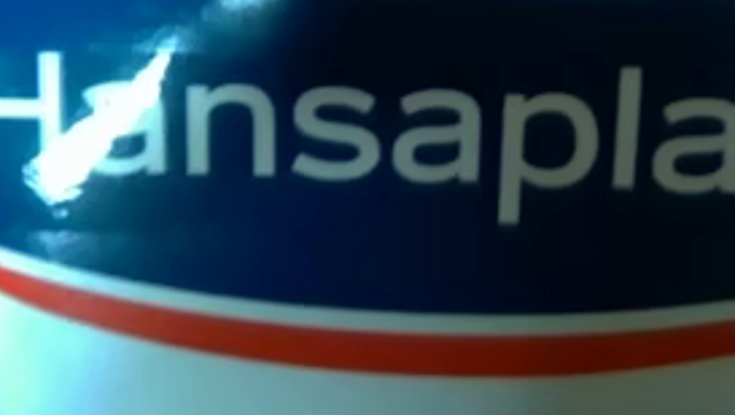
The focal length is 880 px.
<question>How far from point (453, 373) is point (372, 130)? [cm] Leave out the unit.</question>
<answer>1.6</answer>
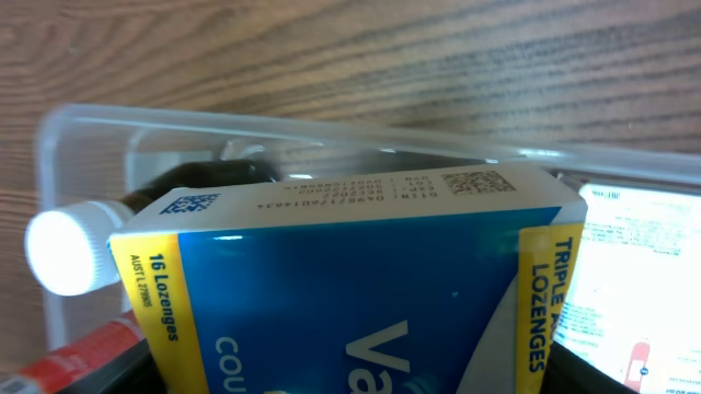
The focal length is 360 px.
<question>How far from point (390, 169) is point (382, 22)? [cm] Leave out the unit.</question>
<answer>7.9</answer>
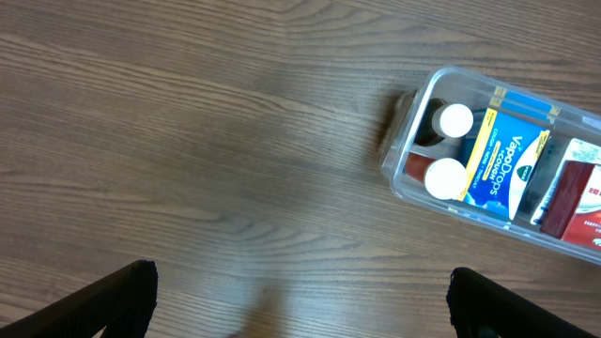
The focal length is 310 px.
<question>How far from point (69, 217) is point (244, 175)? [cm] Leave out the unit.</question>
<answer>23.7</answer>
